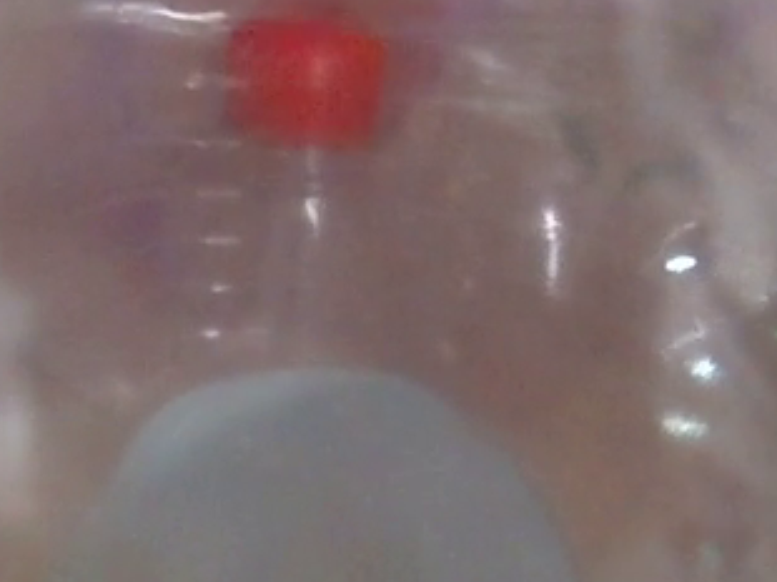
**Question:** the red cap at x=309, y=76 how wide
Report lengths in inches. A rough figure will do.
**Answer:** 2in

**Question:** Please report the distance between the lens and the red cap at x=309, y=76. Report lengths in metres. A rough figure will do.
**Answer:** 0.33m

